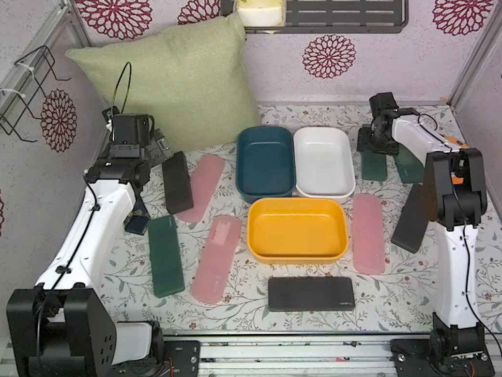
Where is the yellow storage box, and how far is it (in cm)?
(281, 230), 94.7 cm
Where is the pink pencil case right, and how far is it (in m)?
(368, 251), 0.908 m
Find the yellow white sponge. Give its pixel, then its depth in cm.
(261, 7), 91.7 cm
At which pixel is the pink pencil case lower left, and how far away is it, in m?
(212, 271), 0.876 m
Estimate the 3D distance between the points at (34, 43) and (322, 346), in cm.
95.8
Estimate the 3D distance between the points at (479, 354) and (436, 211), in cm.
30.5
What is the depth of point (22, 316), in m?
0.400
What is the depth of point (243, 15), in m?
0.931
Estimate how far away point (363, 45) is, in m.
1.120
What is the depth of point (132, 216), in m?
0.965
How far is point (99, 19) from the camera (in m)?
1.031
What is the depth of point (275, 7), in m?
0.916
